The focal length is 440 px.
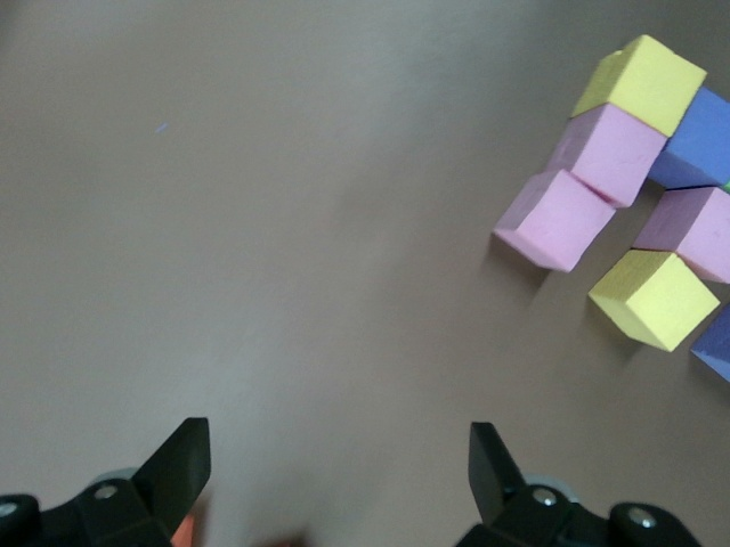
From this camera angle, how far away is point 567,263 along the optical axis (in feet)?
1.194

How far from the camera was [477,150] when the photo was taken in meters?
0.408

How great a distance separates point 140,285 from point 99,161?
0.115 meters

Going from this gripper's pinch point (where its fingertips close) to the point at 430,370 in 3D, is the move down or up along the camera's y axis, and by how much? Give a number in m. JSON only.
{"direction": "down", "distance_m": 0.028}

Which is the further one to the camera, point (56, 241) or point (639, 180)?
point (56, 241)

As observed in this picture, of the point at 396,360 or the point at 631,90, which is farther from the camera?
the point at 396,360

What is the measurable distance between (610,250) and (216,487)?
0.450 meters

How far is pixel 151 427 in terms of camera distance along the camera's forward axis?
420mm

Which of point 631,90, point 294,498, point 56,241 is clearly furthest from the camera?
point 294,498

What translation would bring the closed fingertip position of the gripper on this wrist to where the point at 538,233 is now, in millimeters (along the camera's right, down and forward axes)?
(149, -99, 195)

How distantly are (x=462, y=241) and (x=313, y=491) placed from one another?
0.287 metres

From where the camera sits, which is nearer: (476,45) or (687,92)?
(687,92)

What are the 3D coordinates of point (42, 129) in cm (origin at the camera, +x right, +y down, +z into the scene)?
(-28.5, -13.0, 38.3)

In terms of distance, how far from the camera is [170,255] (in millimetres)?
402

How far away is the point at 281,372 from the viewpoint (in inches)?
16.59

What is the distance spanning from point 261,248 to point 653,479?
466 mm

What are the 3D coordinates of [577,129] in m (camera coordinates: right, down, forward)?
(0.183, -0.130, 0.384)

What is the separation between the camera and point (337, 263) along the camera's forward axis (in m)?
0.412

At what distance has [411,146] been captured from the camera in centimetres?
40.4

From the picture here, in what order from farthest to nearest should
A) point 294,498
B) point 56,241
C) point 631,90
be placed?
point 294,498 → point 56,241 → point 631,90

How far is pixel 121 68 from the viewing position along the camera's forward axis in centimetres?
38.1

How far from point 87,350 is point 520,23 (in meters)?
0.498

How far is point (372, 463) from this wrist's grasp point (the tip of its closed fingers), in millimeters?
300

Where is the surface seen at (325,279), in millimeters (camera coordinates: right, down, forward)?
(-40, 1, 413)

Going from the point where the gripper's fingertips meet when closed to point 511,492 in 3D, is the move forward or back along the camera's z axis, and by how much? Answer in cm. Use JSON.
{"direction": "back", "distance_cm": 5.1}

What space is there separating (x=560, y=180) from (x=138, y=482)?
349 millimetres

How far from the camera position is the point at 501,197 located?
0.415 m
